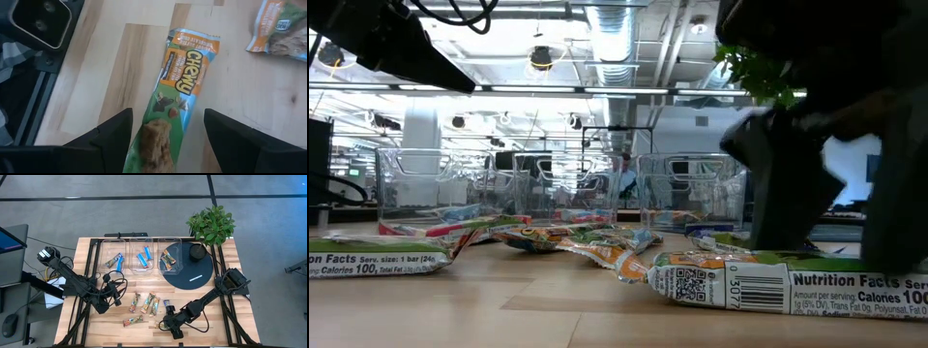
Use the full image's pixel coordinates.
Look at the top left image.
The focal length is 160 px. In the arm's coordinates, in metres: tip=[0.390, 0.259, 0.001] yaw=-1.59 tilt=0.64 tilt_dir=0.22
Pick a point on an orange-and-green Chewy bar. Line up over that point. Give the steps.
Orange-and-green Chewy bar: at (181, 86)
Spot straight below the gripper: (169, 114)
Offset right in the image ≈ 0.010 m
Offset up in the image ≈ 0.019 m
Image right, in the arm's axes = (cos(yaw), sin(yaw)) = (cos(-1.59), sin(-1.59)) = (-0.019, -1.000)
Image up, in the arm's axes = (-sin(yaw), cos(yaw)) = (1.000, -0.019)
Move = offset right × image right + offset up × image up = 0.010 × (-0.019, -1.000) + 0.019 × (1.000, -0.019) = (0.019, -0.010) m
New position = tip + move = (0.390, 0.259) + (0.019, -0.010) = (0.409, 0.249) m
Length of the move = √(0.019² + (-0.010)²) = 0.021 m
Lined up already (within 0.02 m)? 0.021 ≥ 0.02, so no
